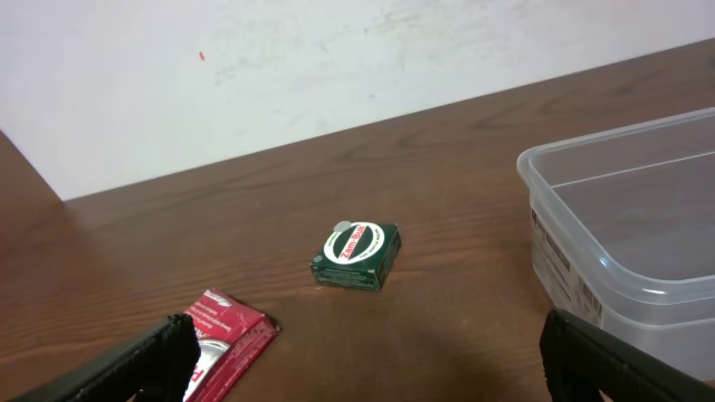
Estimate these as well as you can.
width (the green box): 0.066 meters.
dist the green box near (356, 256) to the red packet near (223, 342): 0.122 meters.
